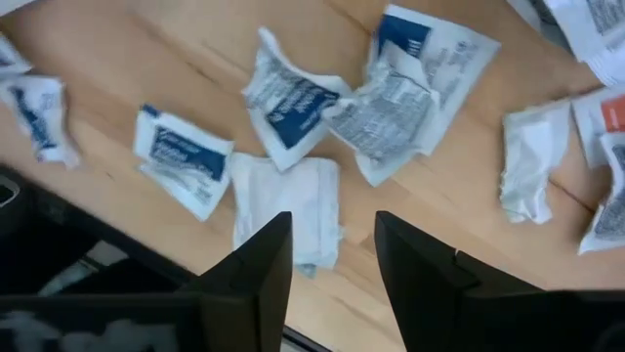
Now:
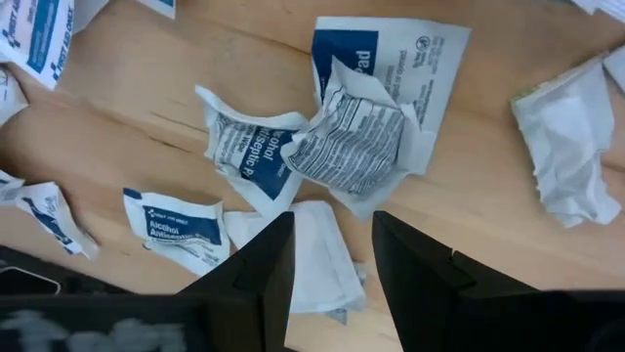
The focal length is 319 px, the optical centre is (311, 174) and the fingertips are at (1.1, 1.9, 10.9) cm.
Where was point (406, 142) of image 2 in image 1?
[427, 122]
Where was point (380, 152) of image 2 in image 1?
[407, 125]
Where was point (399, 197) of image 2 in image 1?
[399, 174]
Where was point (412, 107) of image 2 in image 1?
[438, 95]
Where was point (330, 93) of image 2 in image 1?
[377, 69]
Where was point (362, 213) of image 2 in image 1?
[374, 179]
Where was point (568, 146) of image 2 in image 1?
[532, 159]
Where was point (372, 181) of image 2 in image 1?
[392, 151]
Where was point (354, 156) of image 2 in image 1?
[386, 125]
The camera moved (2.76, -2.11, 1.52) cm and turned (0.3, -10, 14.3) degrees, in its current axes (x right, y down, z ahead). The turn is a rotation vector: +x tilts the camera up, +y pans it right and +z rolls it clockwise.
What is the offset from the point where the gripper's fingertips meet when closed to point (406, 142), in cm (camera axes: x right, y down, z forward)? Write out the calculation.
Same point in image 1: (427, 122)
Lens distortion: small
Without the rotation = (427, 122) rotated by (-0.3, 10, -14.3) degrees = (476, 83)
Shift in x = 476 - 406 = 70 px
Pixels from centre = 476 - 311 = 165 px
Depth = (focal length * move right - pixels from centre * move ahead) / shift = (319 * 2.76 - 165 * 1.52) / 70 = (880.44 - 250.8) / 70 = 629.64 / 70 = 9.0 cm
Right of the camera = (x - centre x) * depth / focal length = (406 - 311) * 9.0 / 319 = 2.7 cm
Down from the camera = (y - centre y) * depth / focal length = (142 - 174) * 9.0 / 319 = -0.9 cm
From the fingertips = (right, down, depth) - fingertips = (2.7, -0.9, 9.0) - (1.1, 1.9, 10.9) = (1.6, -2.8, -1.9) cm
Would closing now pinch that exact spot? no
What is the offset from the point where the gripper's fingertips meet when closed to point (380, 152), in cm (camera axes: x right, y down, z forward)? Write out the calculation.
Same point in image 1: (407, 125)
Lens distortion: small
Without the rotation = (407, 125) rotated by (-0.3, 10, -14.3) degrees = (455, 93)
Shift in x = 455 - 380 = 75 px
Pixels from centre = 455 - 311 = 144 px
Depth = (focal length * move right - pixels from centre * move ahead) / shift = (319 * 2.76 - 144 * 1.52) / 75 = (880.44 - 218.88) / 75 = 661.56 / 75 = 8.8 cm
Right of the camera = (x - centre x) * depth / focal length = (380 - 311) * 8.8 / 319 = 1.9 cm
Down from the camera = (y - centre y) * depth / focal length = (152 - 174) * 8.8 / 319 = -0.6 cm
From the fingertips = (right, down, depth) - fingertips = (1.9, -0.6, 8.8) - (1.1, 1.9, 10.9) = (0.8, -2.5, -2.1) cm
Would closing now pinch that exact spot? no
